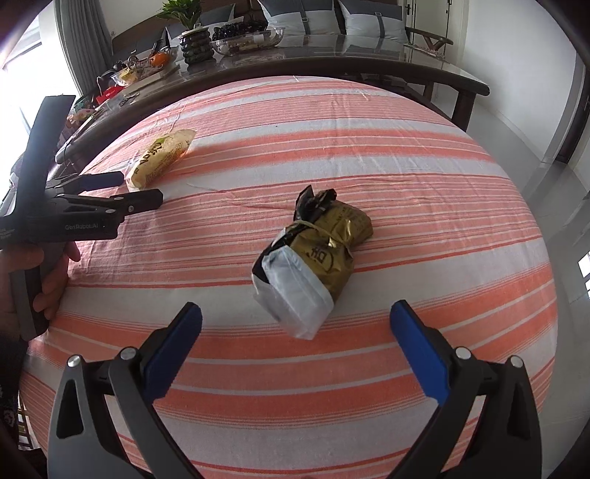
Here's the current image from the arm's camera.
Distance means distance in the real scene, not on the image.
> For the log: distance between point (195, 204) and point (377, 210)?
14.1 cm
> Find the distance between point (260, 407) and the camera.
9.0 cm
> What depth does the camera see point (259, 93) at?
30.1 cm
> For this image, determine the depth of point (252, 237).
14.8 cm
